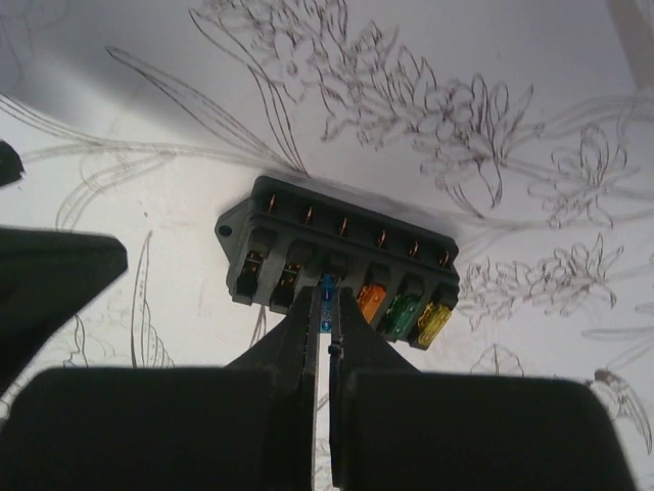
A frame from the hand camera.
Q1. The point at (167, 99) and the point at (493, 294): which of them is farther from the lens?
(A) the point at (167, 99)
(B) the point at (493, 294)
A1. B

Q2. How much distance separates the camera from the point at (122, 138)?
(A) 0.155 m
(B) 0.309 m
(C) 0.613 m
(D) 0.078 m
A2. A

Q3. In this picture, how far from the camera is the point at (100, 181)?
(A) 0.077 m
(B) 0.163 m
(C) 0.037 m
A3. B

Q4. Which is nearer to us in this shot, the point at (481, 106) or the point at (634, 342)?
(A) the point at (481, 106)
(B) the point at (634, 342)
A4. A

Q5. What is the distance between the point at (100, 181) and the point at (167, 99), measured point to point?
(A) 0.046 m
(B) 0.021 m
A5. A

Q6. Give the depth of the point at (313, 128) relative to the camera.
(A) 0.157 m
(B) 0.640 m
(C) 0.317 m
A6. A

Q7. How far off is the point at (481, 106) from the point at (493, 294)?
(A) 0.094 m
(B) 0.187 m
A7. A

